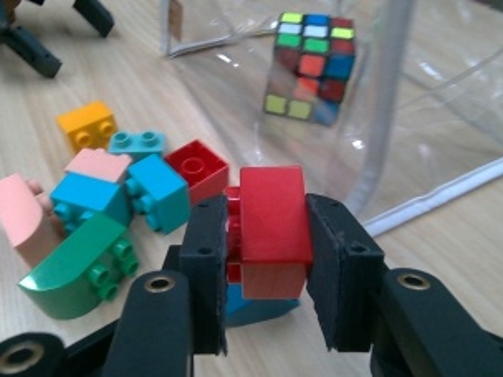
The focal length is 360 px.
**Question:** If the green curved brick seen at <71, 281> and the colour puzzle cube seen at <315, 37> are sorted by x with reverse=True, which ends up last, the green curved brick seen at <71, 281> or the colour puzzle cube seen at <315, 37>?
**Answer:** the green curved brick

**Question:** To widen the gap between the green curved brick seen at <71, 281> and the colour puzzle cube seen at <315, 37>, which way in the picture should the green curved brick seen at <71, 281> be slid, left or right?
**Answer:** left

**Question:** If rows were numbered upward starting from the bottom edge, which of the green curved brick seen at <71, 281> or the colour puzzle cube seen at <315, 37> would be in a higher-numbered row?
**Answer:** the colour puzzle cube

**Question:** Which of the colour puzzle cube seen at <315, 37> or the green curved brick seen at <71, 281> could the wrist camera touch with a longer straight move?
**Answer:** the colour puzzle cube

